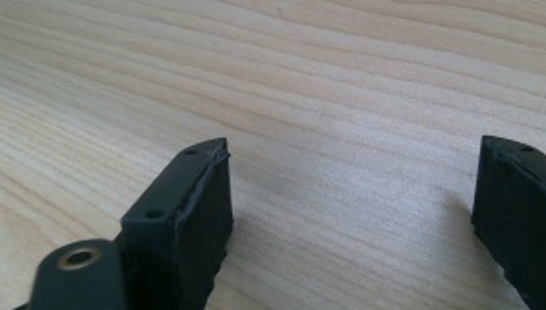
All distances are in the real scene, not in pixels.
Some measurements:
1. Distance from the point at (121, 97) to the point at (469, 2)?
Looks like 4.9 inches.
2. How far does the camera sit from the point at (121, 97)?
The point at (121, 97) sits about 5.4 inches away.
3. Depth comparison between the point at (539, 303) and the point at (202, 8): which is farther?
Probably the point at (202, 8).
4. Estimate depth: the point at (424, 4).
It's about 5.7 inches away.
